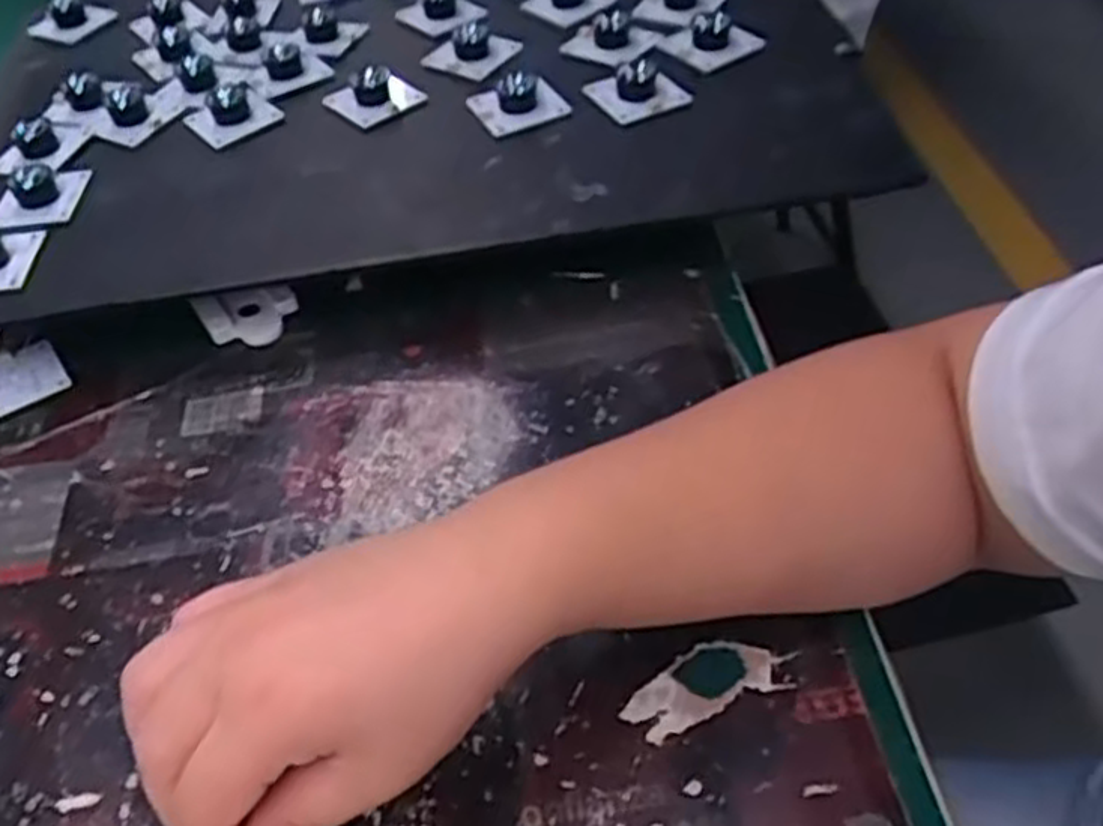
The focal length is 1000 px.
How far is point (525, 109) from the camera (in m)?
0.515
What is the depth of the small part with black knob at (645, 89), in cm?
52.3
